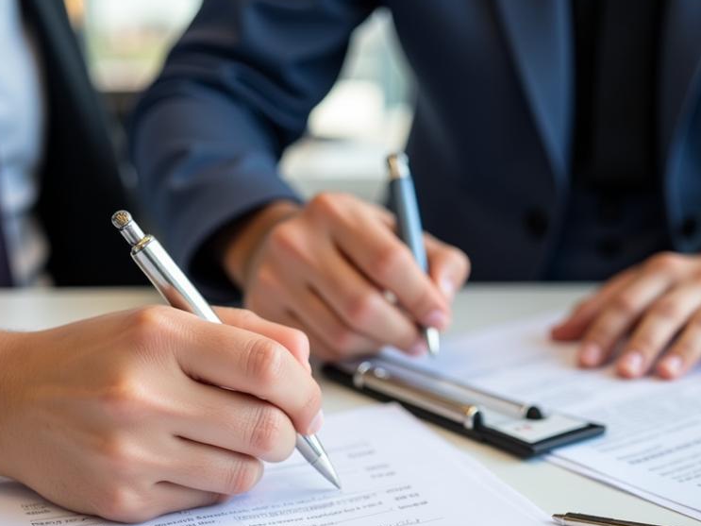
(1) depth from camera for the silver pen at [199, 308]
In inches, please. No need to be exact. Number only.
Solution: 22
